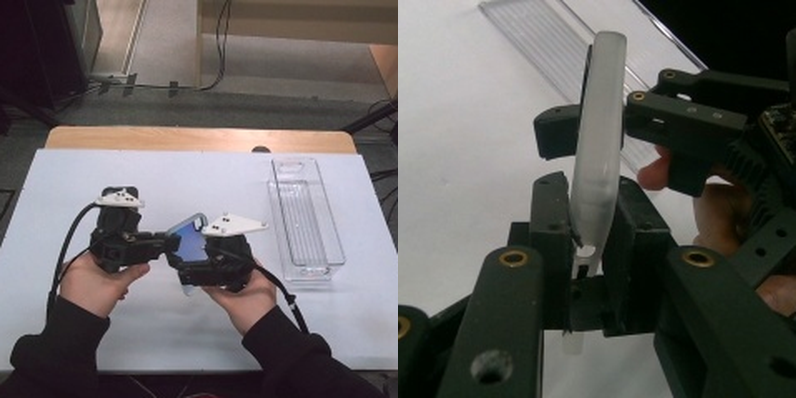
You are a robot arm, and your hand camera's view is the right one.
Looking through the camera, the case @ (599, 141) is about 8 cm away.
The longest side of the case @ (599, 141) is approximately 6 cm.
